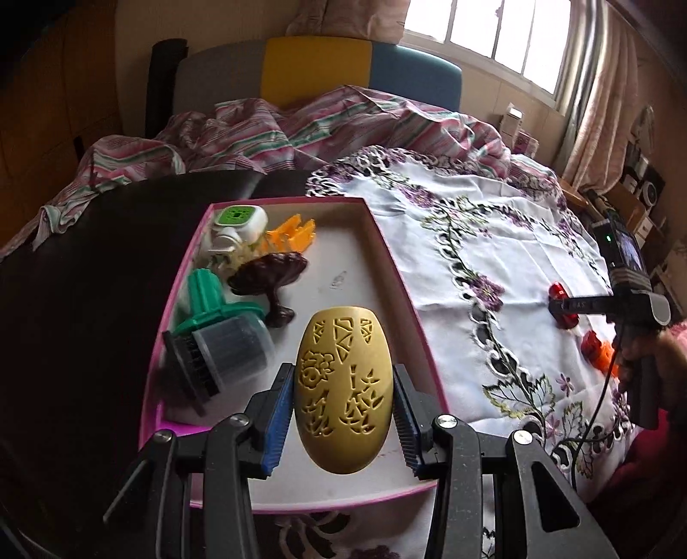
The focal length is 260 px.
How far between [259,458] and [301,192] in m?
0.37

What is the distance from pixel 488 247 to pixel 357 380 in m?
0.35

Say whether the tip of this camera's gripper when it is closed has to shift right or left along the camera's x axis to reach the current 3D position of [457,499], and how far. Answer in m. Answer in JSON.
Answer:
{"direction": "right", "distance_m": 0.028}

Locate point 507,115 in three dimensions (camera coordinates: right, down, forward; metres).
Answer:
(0.716, -0.797, 0.758)

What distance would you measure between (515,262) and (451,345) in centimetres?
22.1

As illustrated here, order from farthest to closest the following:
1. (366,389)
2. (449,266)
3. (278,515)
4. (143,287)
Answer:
(449,266)
(143,287)
(278,515)
(366,389)

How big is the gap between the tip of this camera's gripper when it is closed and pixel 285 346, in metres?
0.08

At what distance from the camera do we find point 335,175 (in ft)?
1.37

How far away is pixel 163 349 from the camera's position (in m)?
0.16

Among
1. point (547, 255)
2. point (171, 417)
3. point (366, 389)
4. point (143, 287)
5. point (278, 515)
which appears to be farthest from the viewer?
point (547, 255)

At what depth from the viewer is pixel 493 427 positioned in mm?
168

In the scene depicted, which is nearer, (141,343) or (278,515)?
(278,515)

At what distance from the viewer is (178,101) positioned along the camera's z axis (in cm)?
65.1

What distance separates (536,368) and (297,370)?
24.9 cm

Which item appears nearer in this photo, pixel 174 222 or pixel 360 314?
pixel 360 314

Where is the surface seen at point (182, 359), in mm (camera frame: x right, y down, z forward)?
(-89, 32, 125)

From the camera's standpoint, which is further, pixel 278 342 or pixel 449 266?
pixel 449 266

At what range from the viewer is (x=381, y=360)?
0.10m

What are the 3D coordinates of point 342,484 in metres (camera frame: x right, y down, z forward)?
(0.001, 0.114, 0.136)

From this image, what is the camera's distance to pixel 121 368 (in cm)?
16.7

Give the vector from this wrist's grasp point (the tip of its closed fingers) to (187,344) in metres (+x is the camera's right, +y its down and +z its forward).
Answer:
(-0.090, -0.009, 0.005)

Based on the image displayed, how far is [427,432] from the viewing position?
0.07m

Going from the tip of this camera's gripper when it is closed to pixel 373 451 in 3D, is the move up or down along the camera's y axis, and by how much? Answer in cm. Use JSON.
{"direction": "down", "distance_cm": 2.3}

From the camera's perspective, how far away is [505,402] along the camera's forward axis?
0.19 metres

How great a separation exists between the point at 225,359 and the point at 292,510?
0.09m

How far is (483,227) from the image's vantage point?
383 millimetres
